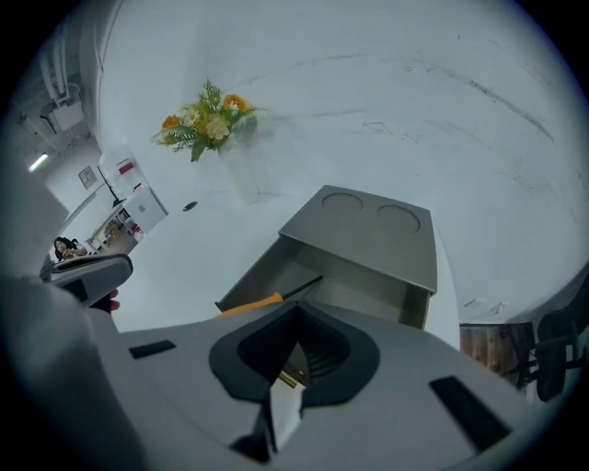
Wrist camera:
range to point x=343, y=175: 29.3 centimetres
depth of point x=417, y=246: 16.3 centimetres
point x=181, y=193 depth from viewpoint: 67.1 centimetres
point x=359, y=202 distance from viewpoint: 25.3 centimetres
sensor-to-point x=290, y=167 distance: 33.3 centimetres
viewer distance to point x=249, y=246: 28.1 centimetres
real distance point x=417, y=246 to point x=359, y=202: 13.0 centimetres
